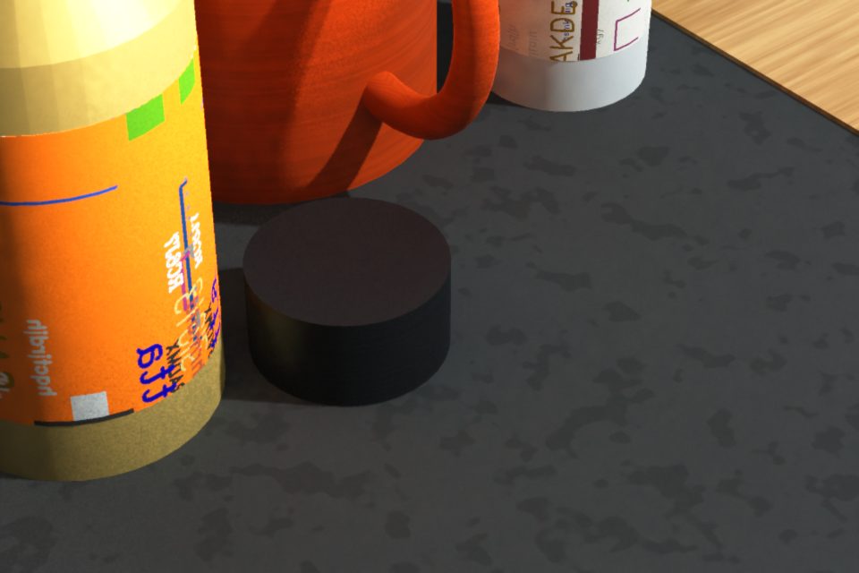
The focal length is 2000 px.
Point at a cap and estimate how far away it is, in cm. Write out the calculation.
Location: (348, 301)
Edge pixels: (245, 301), (450, 301)
Span in the image = 450 - 245 = 205 px
Actual span: about 4.3 cm
Distance from the camera = focal length * actual span / span in the image = 2000 * 4.3 / 205 = 42.0 cm
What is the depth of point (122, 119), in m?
0.352
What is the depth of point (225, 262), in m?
0.454
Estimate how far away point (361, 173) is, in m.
0.474
